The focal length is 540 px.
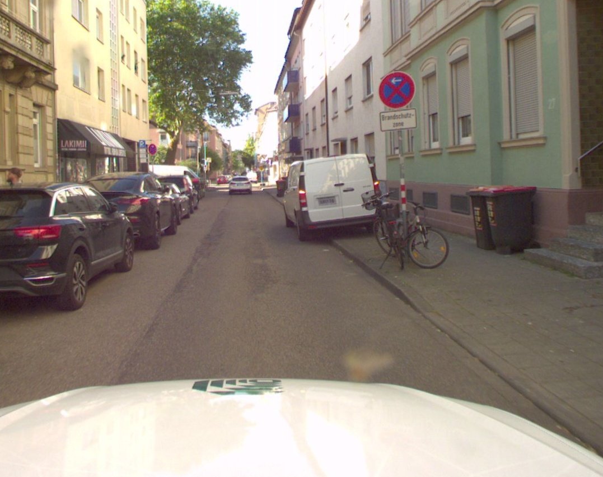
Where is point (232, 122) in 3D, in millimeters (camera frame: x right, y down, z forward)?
(-9251, -14740, 68223)

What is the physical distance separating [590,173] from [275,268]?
4.90 m

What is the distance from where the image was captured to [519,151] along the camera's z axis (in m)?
9.91

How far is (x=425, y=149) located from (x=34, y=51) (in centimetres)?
1079

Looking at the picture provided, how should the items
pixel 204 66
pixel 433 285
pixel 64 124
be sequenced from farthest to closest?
pixel 204 66
pixel 64 124
pixel 433 285

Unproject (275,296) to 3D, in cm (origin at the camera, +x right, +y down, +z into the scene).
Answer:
(-38, 70, 697)

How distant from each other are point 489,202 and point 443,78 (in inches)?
173

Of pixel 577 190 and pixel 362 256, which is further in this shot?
pixel 362 256

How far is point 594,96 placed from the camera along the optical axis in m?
8.47

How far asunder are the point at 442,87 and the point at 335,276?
6.31 m

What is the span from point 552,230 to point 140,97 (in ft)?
98.5

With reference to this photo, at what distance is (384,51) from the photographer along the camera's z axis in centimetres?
1812

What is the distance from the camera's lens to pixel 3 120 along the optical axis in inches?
544

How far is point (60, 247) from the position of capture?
588 cm

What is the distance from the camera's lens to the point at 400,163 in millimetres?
17080

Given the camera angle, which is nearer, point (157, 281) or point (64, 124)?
point (157, 281)

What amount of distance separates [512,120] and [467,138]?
1.64 metres

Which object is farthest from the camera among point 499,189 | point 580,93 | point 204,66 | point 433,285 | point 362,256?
point 204,66

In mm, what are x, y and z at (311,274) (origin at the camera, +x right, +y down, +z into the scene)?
(91, 517, 8494)

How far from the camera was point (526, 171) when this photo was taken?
9.72 metres

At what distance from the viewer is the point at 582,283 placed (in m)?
7.02

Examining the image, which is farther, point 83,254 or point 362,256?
point 362,256

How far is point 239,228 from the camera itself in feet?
51.1
